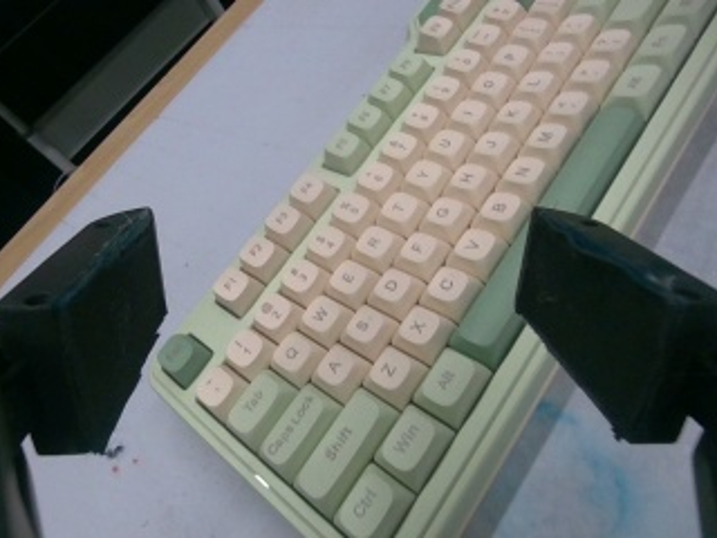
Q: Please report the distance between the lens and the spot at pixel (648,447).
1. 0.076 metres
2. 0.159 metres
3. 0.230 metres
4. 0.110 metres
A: 2
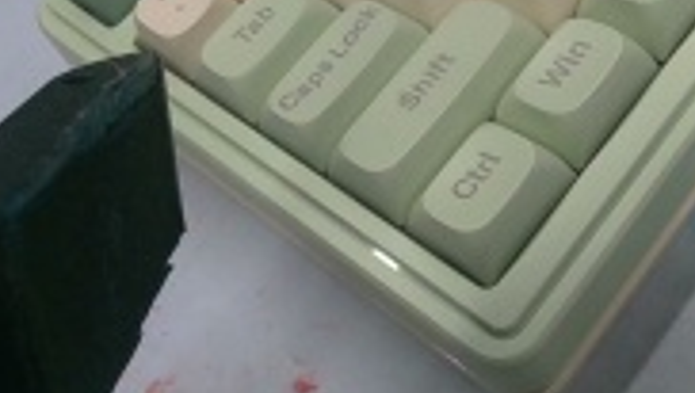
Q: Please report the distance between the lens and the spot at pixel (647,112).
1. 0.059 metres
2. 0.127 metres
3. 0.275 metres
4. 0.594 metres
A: 2
